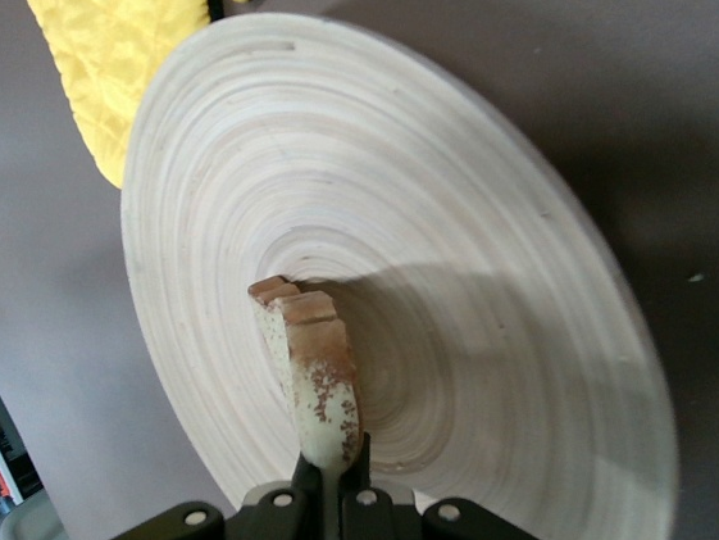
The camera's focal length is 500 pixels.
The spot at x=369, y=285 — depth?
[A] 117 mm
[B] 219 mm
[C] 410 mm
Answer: B
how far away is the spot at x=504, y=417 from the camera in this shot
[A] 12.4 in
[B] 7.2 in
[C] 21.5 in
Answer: B
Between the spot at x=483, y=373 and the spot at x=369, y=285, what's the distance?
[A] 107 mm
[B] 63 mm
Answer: B
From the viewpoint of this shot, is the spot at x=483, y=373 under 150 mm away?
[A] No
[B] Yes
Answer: A
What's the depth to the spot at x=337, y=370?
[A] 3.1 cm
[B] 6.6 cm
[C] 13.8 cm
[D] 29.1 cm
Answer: C
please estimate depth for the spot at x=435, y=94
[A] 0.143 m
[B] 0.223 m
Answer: A
